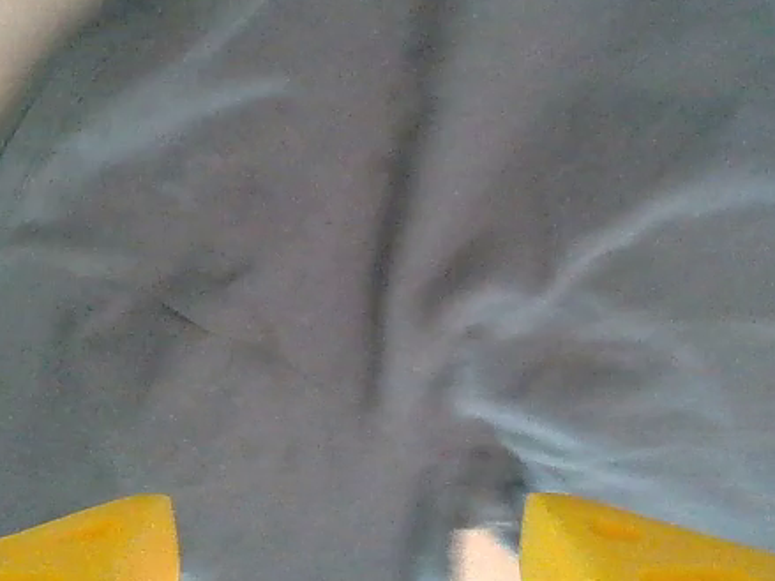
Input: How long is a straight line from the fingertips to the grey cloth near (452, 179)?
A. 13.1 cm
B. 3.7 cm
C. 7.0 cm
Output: A.
